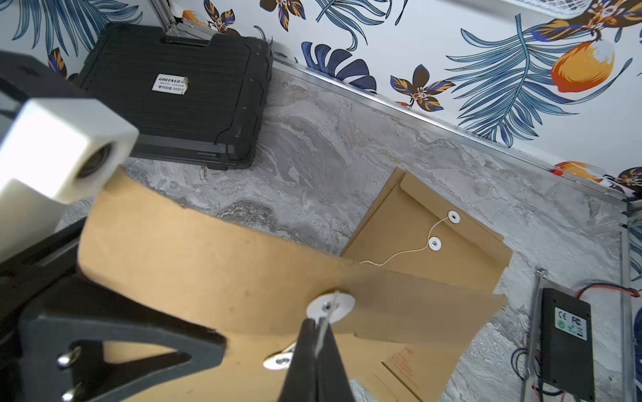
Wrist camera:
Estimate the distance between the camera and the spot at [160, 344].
around 0.129m

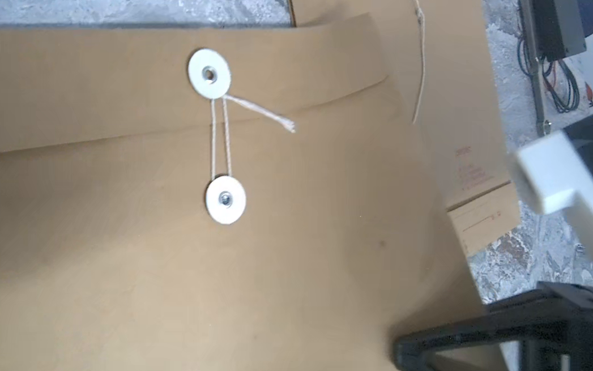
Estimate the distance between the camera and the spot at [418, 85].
around 0.323m

